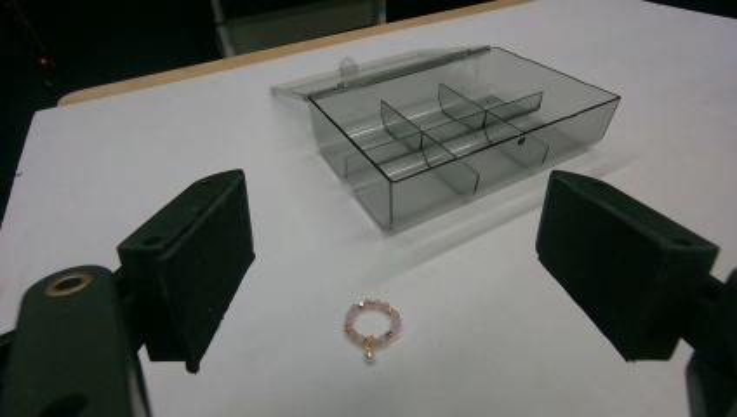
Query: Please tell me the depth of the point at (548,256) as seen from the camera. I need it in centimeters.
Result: 10.1
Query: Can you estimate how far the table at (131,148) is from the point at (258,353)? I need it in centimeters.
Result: 24.4
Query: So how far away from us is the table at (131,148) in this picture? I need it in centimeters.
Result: 32.5
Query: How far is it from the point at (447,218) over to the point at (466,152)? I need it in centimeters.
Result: 7.4
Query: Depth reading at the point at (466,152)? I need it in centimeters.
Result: 29.1
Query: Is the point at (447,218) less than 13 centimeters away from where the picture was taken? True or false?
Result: False.
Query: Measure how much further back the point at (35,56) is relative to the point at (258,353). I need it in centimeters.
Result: 136.3
